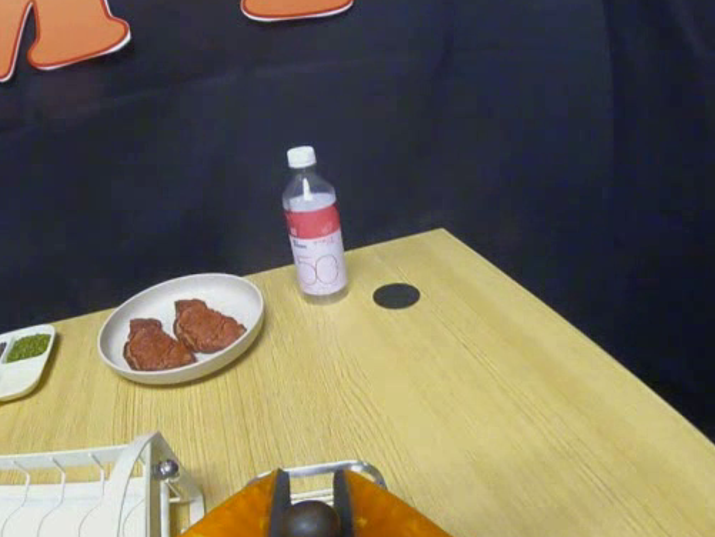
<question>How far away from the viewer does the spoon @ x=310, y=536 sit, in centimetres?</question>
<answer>It's roughly 9.3 cm from the lens.</answer>
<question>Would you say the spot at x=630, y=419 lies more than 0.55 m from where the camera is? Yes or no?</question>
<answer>No.</answer>
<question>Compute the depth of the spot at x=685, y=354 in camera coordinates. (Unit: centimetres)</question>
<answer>The spot at x=685, y=354 sits about 66.0 cm away.</answer>
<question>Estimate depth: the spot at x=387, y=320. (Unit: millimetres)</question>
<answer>About 458 mm.</answer>
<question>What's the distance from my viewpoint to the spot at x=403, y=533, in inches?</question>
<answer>The camera is 3.9 in from the spot at x=403, y=533.</answer>
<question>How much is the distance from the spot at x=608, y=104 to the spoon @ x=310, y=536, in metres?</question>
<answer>Approximately 0.825 m.</answer>
